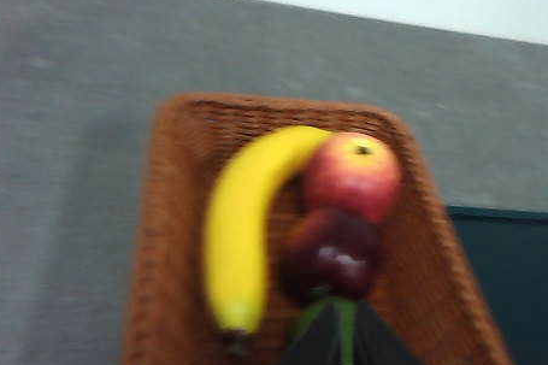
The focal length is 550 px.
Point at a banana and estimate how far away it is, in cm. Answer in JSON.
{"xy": [267, 162], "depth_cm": 38.7}
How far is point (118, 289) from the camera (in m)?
0.345
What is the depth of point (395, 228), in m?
0.399
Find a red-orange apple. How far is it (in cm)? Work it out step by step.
Position in the image: (353, 174)
Endpoints: (309, 165), (399, 185)
Span in pixels = √((399 - 309)² + (185 - 165)²) = 92 px
True span ≈ 6.6 cm
Depth = focal length · true span / span in pixels = 550 · 6.6 / 92 = 39.5 cm
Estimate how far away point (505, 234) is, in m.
0.467
